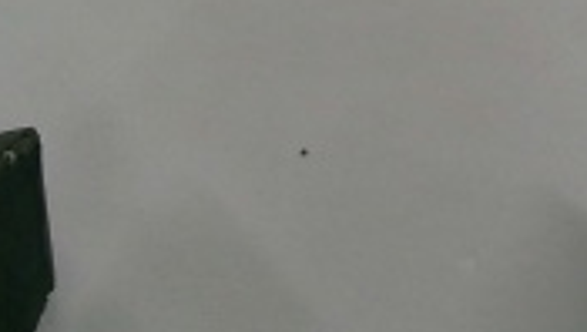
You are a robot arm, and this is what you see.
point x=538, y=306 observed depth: 4.3 inches
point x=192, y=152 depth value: 4.7 inches
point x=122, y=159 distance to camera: 4.7 inches
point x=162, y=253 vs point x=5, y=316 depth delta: 1.3 inches
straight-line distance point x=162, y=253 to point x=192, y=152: 0.7 inches
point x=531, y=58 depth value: 5.0 inches
